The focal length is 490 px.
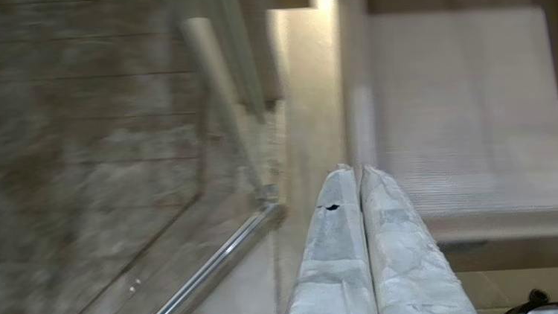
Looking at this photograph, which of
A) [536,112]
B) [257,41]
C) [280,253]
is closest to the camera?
[536,112]

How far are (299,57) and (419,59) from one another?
0.939 feet

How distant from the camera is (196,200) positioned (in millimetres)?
675

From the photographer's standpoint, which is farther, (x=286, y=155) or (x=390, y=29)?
(x=286, y=155)

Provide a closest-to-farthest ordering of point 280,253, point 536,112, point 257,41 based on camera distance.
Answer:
point 536,112 → point 257,41 → point 280,253

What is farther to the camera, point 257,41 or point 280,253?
point 280,253

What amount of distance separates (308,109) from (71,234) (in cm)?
38.1

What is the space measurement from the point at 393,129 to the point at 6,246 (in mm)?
543

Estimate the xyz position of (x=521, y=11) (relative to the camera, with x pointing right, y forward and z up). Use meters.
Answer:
(0.266, 0.519, 0.159)

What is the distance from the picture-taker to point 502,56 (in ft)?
1.66

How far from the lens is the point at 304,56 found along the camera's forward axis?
76.5 centimetres

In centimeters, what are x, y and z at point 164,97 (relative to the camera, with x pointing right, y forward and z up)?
(-16.9, 73.8, 8.7)

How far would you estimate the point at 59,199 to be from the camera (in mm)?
687

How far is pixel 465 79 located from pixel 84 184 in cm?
52.2

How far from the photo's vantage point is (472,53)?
0.51 m

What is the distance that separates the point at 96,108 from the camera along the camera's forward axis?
0.73m

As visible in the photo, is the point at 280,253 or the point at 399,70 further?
the point at 280,253

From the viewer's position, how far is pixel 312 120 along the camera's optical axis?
2.389 feet

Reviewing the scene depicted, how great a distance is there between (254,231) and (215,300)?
0.351 ft

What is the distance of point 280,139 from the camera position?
0.70 meters

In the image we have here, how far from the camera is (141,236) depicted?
659 mm

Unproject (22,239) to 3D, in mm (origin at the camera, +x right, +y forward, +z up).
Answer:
(-349, 670, -115)

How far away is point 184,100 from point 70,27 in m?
0.22
